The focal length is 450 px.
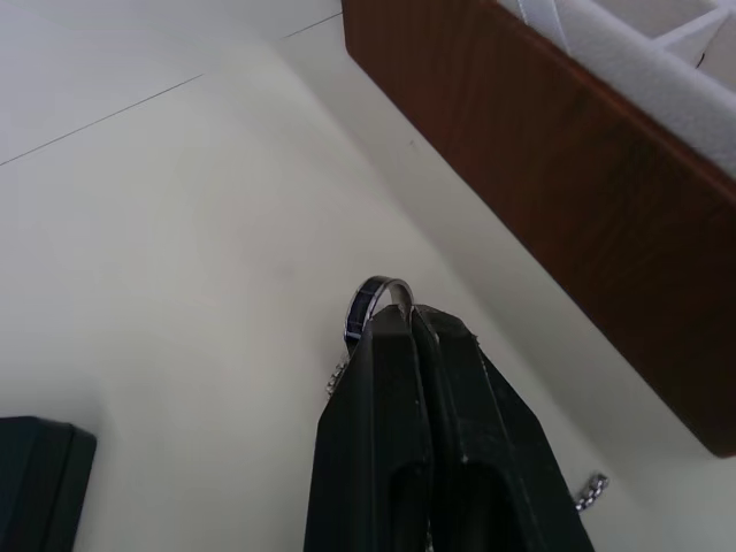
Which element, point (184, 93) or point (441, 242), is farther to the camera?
point (184, 93)

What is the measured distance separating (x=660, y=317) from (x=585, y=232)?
2.3 centimetres

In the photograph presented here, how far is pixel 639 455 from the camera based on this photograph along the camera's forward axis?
99mm

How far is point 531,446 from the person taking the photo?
6.0cm

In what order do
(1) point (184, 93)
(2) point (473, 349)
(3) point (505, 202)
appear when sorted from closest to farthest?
(2) point (473, 349), (3) point (505, 202), (1) point (184, 93)

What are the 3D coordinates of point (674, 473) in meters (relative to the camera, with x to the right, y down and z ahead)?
(0.066, 0.043, 0.097)

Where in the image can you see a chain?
(337,376)

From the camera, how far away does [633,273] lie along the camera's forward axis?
9.4 centimetres

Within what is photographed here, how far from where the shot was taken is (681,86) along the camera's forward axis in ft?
0.241

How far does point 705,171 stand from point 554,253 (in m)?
0.044

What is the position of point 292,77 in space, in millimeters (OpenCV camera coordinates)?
(-29, -75, 173)

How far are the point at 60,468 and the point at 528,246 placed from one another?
0.403ft

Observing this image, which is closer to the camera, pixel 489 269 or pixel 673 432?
pixel 673 432

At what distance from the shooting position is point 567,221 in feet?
0.346

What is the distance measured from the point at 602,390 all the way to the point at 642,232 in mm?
40

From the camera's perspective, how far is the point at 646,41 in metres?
0.078

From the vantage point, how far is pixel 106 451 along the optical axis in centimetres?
10.6

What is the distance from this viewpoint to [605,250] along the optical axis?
0.099 metres
